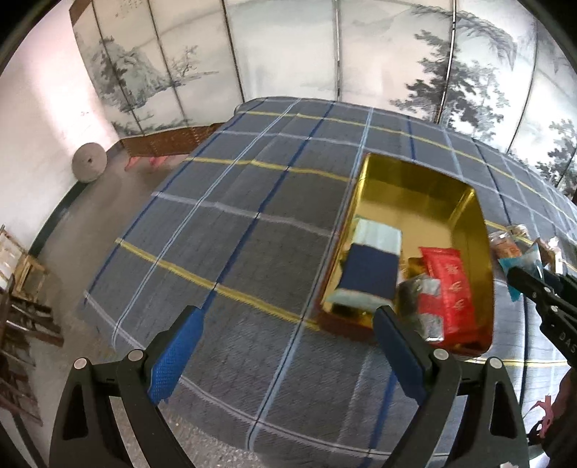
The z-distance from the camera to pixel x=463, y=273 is 18 cm.
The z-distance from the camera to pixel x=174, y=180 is 37 cm.
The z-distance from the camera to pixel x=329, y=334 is 19 cm.
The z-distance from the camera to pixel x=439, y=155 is 37 cm.
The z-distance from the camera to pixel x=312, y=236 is 27 cm.
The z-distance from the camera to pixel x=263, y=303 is 22 cm.
